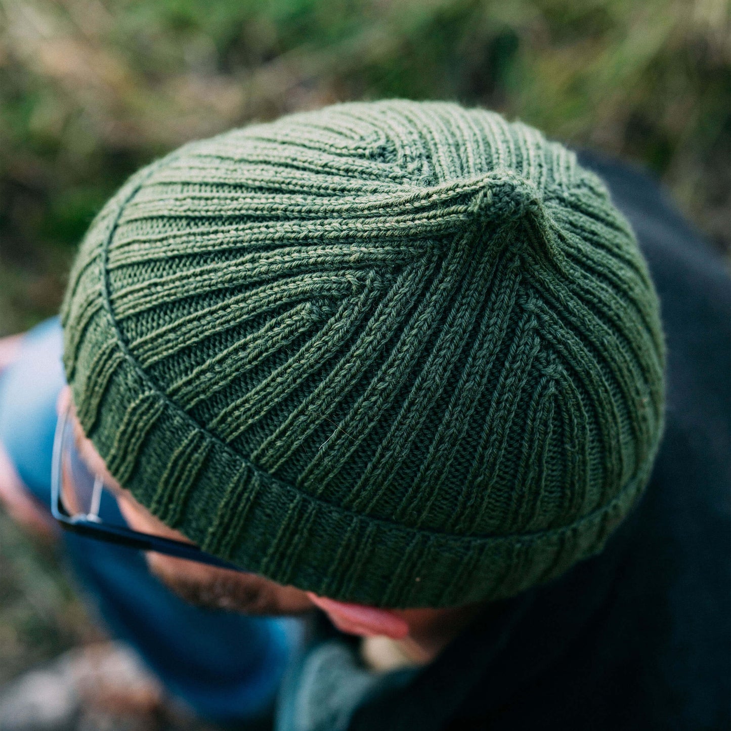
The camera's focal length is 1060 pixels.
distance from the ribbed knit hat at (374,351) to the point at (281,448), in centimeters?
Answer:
Around 4.7 cm.
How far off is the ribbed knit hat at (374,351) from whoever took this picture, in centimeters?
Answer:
It's roughly 34.0 cm from the lens.
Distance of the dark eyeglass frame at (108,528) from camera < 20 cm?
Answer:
No.
